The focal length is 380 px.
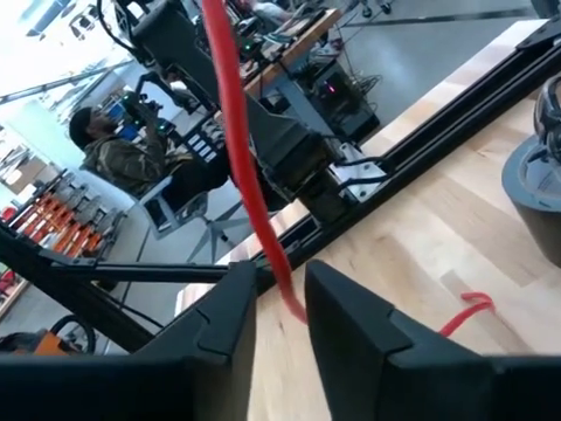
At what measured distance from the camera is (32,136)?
4235mm

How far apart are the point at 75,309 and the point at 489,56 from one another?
0.717 meters

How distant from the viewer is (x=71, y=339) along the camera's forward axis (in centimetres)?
290.1

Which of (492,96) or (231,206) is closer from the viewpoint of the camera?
(492,96)

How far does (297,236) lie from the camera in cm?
57.3

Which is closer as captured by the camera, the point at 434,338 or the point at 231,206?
the point at 434,338

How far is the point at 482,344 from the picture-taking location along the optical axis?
0.308 metres

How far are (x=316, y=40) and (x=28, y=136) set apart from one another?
13.014 ft

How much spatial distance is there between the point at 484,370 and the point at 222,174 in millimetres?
2230

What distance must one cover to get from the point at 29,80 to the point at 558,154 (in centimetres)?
515.4

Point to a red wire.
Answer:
[247, 176]

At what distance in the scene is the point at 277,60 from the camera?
1.828m

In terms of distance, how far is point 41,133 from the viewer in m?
4.281

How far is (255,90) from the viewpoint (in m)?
1.851

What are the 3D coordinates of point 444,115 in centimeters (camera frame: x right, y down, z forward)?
(22.0, -12.9, 53.0)

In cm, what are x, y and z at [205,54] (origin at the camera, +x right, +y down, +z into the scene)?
(-9.8, -20.2, 48.0)

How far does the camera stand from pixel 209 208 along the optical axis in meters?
2.851
